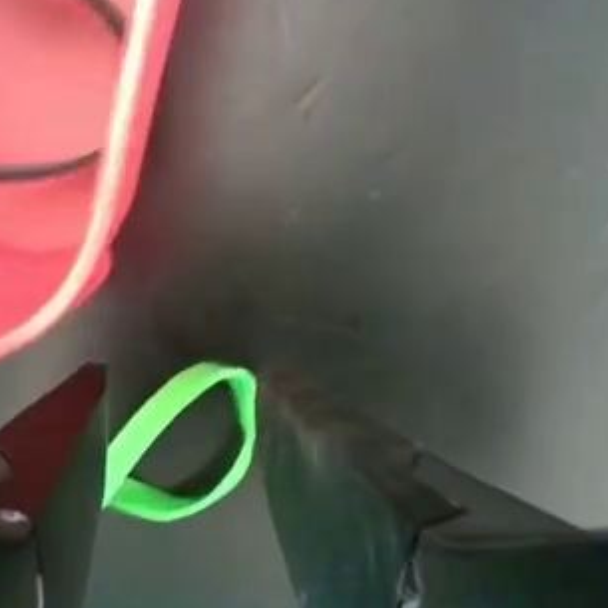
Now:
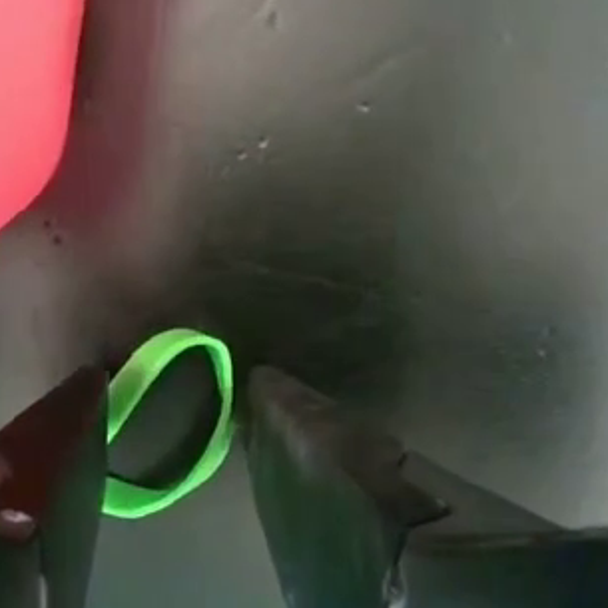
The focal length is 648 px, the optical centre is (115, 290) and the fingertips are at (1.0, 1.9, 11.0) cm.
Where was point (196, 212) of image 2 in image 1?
[234, 266]
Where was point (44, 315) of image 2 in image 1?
[95, 344]
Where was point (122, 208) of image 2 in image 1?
[170, 259]
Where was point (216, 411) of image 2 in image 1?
[240, 439]
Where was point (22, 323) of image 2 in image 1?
[76, 350]
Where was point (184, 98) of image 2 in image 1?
[231, 174]
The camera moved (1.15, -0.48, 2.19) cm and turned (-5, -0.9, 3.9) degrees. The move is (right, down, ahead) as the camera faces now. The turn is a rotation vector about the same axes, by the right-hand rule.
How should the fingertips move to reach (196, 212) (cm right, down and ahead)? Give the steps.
Match in image 1: (234, 266)
Lens distortion: small
With the camera's turn undone = (234, 266) rotated by (5, 0.9, -3.9) degrees = (242, 200)
Shift in x = 242 - 196 = 46 px
Pixels from centre = 242 - 115 = 127 px
Depth = (focal length × move right - pixels from centre × move ahead) / shift = (648 × 1.15 - 127 × 2.19) / 46 = (745.2 - 278.13) / 46 = 467.07 / 46 = 10.2 cm
Right of the camera = (x - centre x) × depth / focal length = (196 - 115) × 10.2 / 648 = 1.3 cm
Down from the camera = (y - centre y) × depth / focal length = (212 - 290) × 10.2 / 648 = -1.2 cm
From the fingertips = (right, down, depth) - fingertips = (1.3, -1.2, 10.2) - (1.0, 1.9, 11.0) = (0.3, -3.1, -0.8) cm
Would the fingertips close on that exact spot? no
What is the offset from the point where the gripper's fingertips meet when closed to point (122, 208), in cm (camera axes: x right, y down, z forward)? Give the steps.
Match in image 1: (170, 259)
Lens distortion: small
With the camera's turn undone = (170, 259) rotated by (5, 0.9, -3.9) degrees = (177, 198)
Shift in x = 177 - 122 = 55 px
Pixels from centre = 177 - 115 = 62 px
Depth = (focal length × move right - pixels from centre × move ahead) / shift = (648 × 1.15 - 62 × 2.19) / 55 = (745.2 - 135.78) / 55 = 609.42 / 55 = 11.1 cm
Right of the camera = (x - centre x) × depth / focal length = (122 - 115) × 11.1 / 648 = 0.1 cm
Down from the camera = (y - centre y) × depth / focal length = (208 - 290) × 11.1 / 648 = -1.4 cm
From the fingertips = (right, down, depth) - fingertips = (0.1, -1.4, 11.1) - (1.0, 1.9, 11.0) = (-0.9, -3.3, 0.1) cm
Would the fingertips close on that exact spot? no
